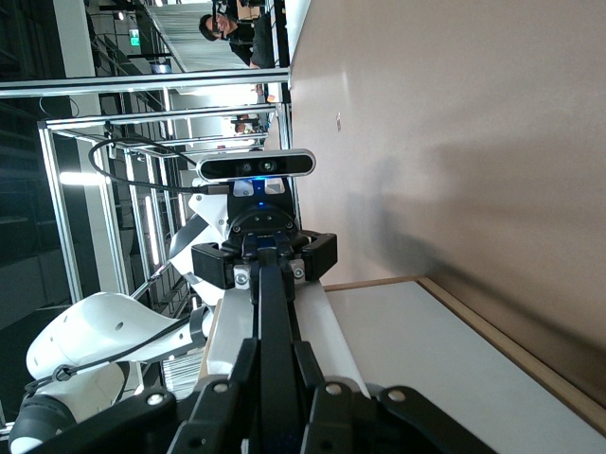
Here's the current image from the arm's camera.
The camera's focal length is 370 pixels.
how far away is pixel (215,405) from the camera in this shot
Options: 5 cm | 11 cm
11 cm
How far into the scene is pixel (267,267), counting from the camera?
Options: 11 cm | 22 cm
22 cm
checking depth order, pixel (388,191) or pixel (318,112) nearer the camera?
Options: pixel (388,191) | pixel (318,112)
pixel (388,191)
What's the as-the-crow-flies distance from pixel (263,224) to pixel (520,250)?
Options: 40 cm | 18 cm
18 cm
